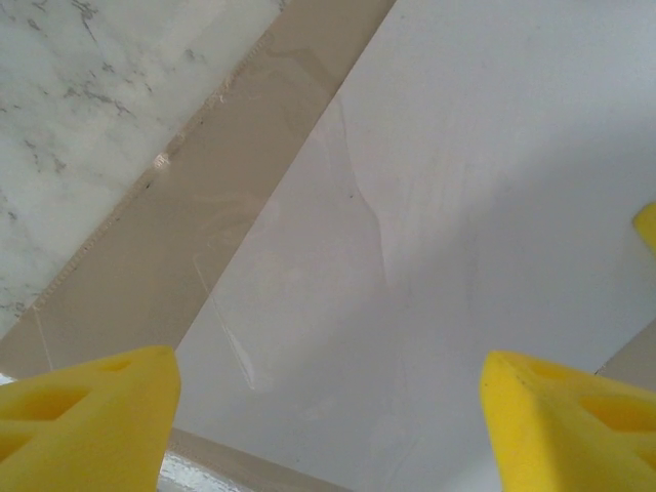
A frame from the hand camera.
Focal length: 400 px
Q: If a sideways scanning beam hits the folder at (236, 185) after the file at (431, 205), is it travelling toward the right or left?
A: Left.
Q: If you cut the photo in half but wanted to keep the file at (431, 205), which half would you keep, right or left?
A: Right.
